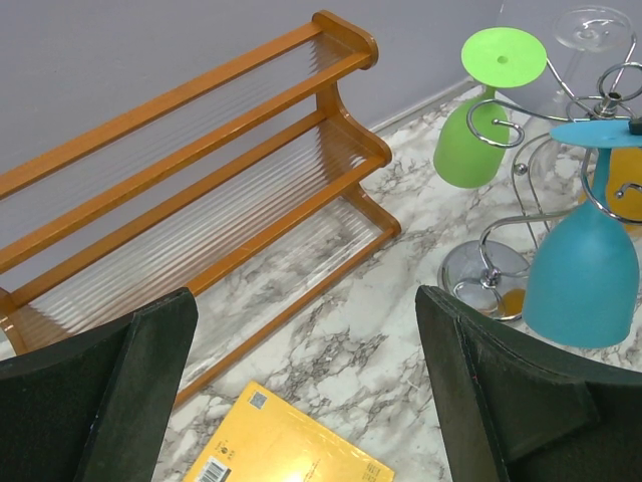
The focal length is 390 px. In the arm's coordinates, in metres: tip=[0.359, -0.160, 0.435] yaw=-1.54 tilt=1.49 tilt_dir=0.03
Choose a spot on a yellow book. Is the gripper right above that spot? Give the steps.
Yellow book: at (266, 442)
Spot straight below the gripper: (328, 451)
Error right in the picture ~ -0.077 m
Error up in the picture ~ 0.011 m
Picture right, in the arm's axes = (cos(yaw), sin(yaw)) = (cos(-1.54), sin(-1.54)) = (0.031, -1.000)
Picture up, in the arm's axes = (-sin(yaw), cos(yaw)) = (1.000, 0.031)
Move = error right * picture right + error up * picture up = -0.077 * (0.031, -1.000) + 0.011 * (1.000, 0.031) = (0.009, 0.077) m
Goal = tip + move = (0.359, -0.160) + (0.009, 0.077) = (0.368, -0.083) m
Distance to move = sqrt(0.009**2 + 0.077**2) = 0.078 m
Lined up (within 0.02 m)? 0.078 >= 0.02, so no
